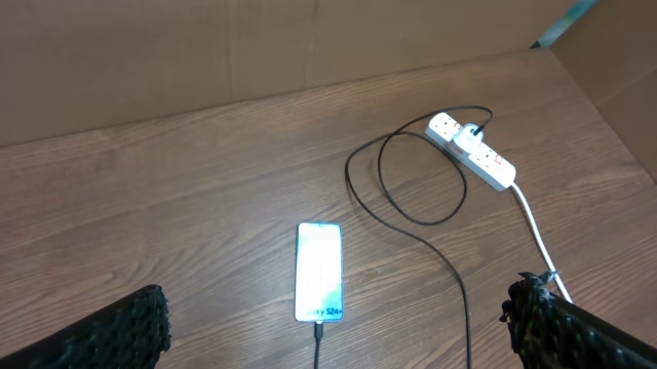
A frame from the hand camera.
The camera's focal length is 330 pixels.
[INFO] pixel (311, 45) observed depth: 60.4 cm
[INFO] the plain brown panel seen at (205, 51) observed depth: 52.8 cm
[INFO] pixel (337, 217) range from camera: 59.9 cm
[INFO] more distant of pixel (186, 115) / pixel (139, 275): Pixel (186, 115)
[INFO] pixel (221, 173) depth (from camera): 59.1 cm
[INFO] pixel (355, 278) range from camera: 56.0 cm
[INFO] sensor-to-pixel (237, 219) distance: 56.2 cm
